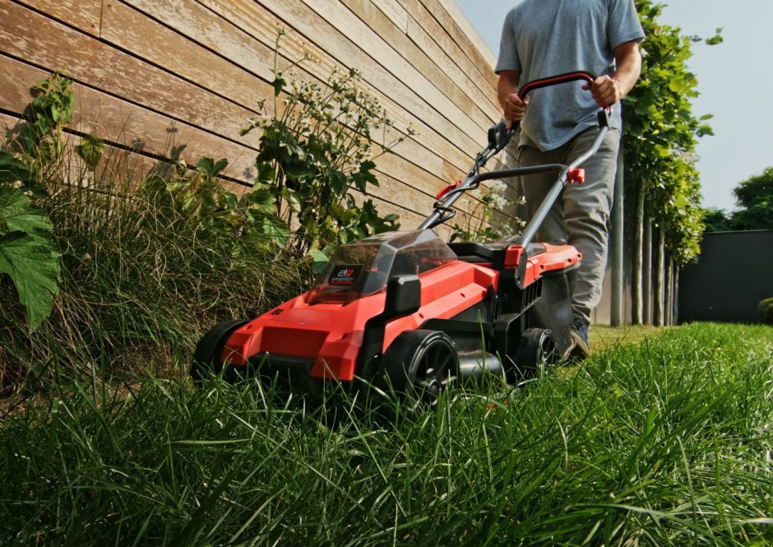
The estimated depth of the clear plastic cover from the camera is 2.01 m.
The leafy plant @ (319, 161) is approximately 0.53 m in width.
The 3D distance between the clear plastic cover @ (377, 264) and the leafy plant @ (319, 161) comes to 0.93 m.
